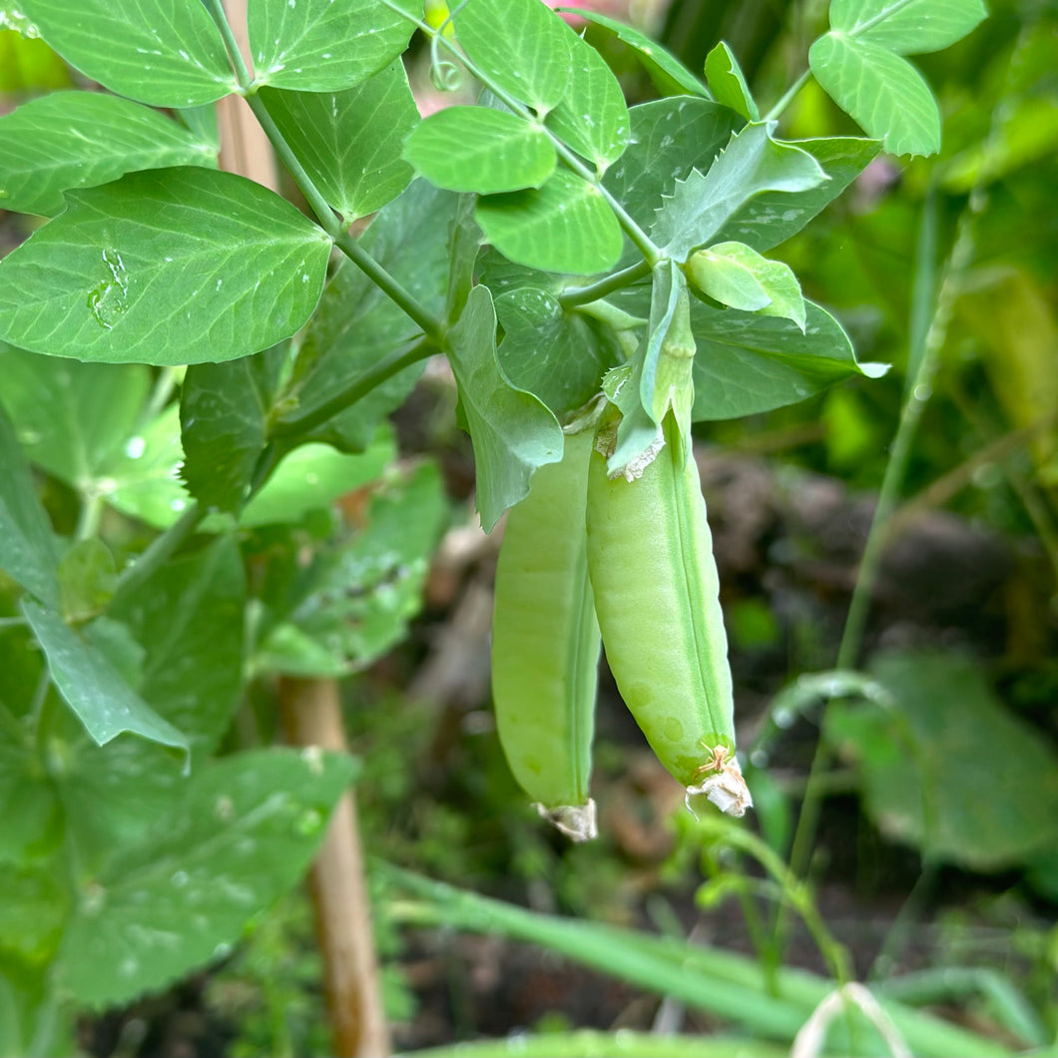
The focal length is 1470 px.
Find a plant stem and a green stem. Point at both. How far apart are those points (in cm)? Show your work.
Plant stem: at (353, 389), depth ≈ 23.1 cm
Green stem: at (317, 197), depth ≈ 21.2 cm
Gap across the image ≈ 2.6 cm
Depth gap = 23.1 - 21.2 = 1.9 cm
Total distance = √(gap across the image² + depth gap²) = √(2.6² + 1.9²) = 3.2 cm
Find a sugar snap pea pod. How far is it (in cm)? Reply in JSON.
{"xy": [549, 642], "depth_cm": 23.0}
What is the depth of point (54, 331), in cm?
19.8
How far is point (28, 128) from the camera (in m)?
0.21
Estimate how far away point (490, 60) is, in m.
0.20
